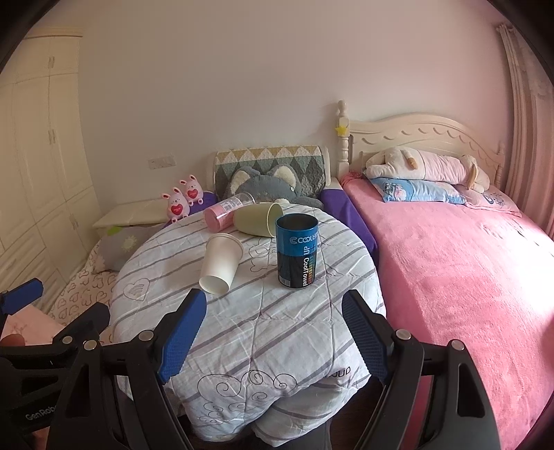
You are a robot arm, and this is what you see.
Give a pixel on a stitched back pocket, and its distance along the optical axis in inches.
I can't find the stitched back pocket in this picture.

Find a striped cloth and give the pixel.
x=263, y=322

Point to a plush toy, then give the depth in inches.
x=426, y=168, 41 in

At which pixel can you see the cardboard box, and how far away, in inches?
The camera can't see the cardboard box from here.

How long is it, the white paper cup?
It measures roughly 4 in.

